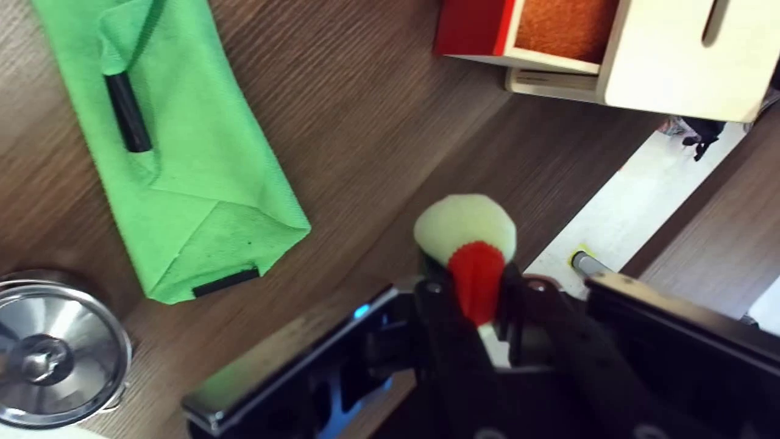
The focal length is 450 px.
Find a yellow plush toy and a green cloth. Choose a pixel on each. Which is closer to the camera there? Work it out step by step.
Yellow plush toy: at (466, 224), depth ≈ 15.6 cm
Green cloth: at (183, 165), depth ≈ 29.2 cm
Compare the depths: 15.6 < 29.2
Closer to the camera: yellow plush toy
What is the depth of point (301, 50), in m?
0.308
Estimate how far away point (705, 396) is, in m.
0.103
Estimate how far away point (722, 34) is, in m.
0.284
